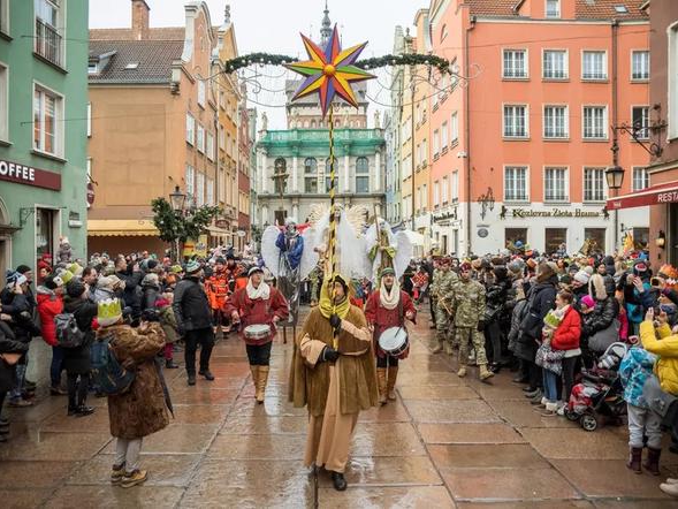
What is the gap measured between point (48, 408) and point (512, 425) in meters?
5.54

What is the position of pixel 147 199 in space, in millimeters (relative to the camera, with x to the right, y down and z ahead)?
(-8074, -2310, 25880)

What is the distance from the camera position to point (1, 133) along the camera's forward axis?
13.5m

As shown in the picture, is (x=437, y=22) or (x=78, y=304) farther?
(x=437, y=22)

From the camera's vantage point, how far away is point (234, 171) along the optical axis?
42.5m

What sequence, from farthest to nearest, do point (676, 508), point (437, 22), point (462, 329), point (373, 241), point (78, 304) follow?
point (437, 22), point (373, 241), point (462, 329), point (78, 304), point (676, 508)

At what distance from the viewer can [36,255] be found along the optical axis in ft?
48.9

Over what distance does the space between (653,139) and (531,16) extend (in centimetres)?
1631

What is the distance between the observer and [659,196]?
40.5 feet

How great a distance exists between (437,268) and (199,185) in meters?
20.9

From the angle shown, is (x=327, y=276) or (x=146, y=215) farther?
(x=146, y=215)

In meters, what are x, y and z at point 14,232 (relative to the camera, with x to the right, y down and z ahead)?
(-7.41, -0.51, 13.91)

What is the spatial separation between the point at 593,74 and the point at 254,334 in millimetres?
25580

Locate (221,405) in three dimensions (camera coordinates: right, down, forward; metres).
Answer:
(-1.47, 1.90, 7.71)

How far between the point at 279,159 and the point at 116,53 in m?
41.2

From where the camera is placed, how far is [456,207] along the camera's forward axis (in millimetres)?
29169

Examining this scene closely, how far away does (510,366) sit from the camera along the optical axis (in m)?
10.1

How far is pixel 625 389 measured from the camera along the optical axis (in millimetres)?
5652

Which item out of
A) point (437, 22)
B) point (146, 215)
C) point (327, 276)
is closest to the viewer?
point (327, 276)

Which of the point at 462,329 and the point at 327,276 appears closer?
the point at 327,276

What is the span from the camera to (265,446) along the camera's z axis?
20.2 feet

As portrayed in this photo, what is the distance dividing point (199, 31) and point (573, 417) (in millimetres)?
28368

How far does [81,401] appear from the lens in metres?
7.33
